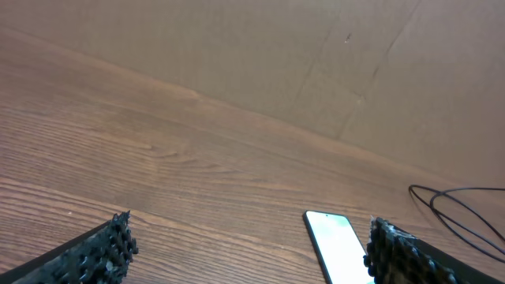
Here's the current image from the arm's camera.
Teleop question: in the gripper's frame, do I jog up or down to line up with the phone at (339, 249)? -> down
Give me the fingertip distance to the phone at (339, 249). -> 28.5 cm
